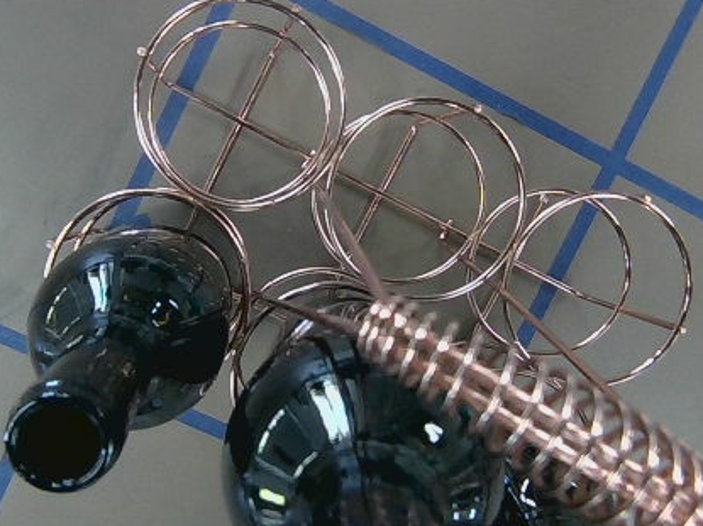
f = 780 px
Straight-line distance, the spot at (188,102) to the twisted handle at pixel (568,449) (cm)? Around 34.2 centimeters, point to point.
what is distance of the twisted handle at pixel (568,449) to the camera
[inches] The camera is 5.1 inches from the twisted handle at pixel (568,449).
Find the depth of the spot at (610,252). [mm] It's about 463 millimeters away.
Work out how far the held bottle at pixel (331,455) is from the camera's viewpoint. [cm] The camera is 17.8 centimeters from the held bottle at pixel (331,455).
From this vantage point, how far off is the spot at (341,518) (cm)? The depth is 14.6 centimeters.
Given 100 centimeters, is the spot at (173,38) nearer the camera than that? Yes.
